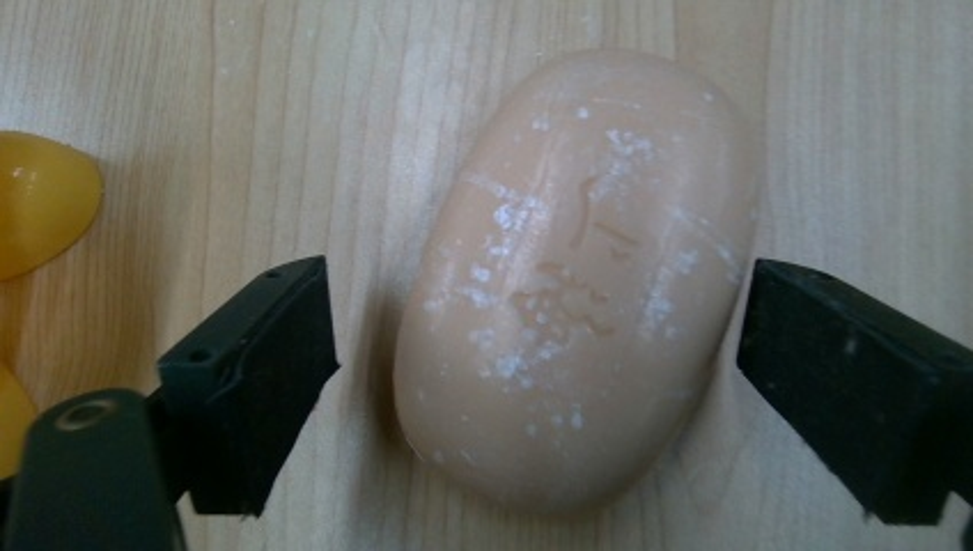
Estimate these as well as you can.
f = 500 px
Let me know the length of the soap at [565, 315]. (in centimetres) No need to be exact. Write numbers in words. -> Nine centimetres.
Is the soap at [565, 315] small enough across to fit a 14 centimetres opening? -> Yes.
Distance of the soap at [565, 315] from the lens, in centimetres? No need to be exact. Write numbers in words. -> Eight centimetres.
